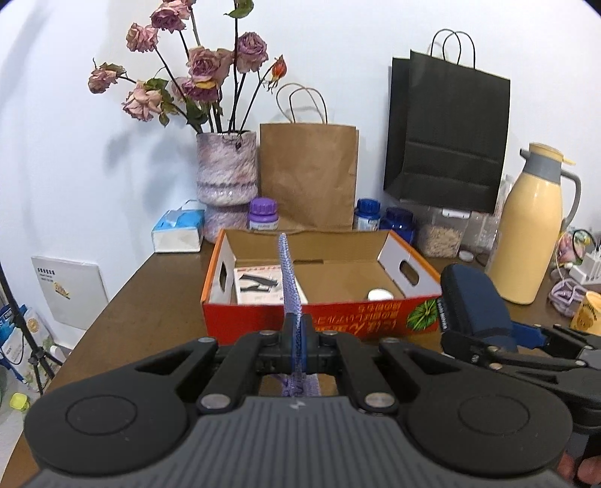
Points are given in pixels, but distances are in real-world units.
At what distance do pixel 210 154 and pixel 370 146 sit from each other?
0.35 m

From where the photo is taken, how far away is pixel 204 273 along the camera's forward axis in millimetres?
484

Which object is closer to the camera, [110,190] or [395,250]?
[395,250]

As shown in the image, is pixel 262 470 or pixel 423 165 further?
pixel 423 165

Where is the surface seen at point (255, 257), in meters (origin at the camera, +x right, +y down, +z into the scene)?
(-0.081, 0.013, 0.521)

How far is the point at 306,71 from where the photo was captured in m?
0.53

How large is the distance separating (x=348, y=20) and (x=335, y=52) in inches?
3.67

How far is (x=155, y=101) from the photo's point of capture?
384mm

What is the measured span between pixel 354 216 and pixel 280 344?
55.3 centimetres

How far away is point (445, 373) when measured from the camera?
66 millimetres

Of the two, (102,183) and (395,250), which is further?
(102,183)

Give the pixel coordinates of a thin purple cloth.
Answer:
(287, 274)

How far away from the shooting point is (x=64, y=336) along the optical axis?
91.8cm

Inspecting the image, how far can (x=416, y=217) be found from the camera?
2.064 feet

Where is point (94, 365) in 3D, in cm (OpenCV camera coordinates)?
(-25.5, 14.4, 25.9)

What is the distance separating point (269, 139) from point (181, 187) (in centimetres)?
26.3

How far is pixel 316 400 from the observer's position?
5.9 centimetres

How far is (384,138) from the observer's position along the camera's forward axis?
1.939 feet
